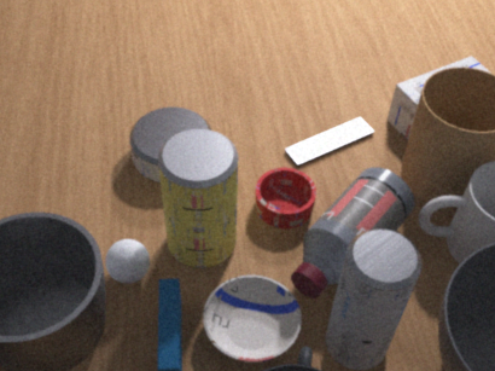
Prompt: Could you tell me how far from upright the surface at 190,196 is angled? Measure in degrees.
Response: 0 degrees

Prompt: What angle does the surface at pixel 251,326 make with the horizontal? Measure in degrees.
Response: 0 degrees

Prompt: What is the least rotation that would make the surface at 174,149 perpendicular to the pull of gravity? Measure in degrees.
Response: 0 degrees

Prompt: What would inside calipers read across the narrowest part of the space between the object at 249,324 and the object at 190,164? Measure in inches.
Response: 1in

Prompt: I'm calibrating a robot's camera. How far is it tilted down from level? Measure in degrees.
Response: 49 degrees

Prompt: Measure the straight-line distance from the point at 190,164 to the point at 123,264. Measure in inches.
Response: 4in

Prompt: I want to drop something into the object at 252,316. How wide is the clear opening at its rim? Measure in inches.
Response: 3in

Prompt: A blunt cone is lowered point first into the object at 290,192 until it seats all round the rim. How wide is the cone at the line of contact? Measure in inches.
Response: 2in

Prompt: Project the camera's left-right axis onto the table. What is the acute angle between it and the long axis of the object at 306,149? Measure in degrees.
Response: 31 degrees

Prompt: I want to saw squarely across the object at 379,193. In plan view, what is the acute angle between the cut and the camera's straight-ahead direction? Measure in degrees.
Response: 52 degrees

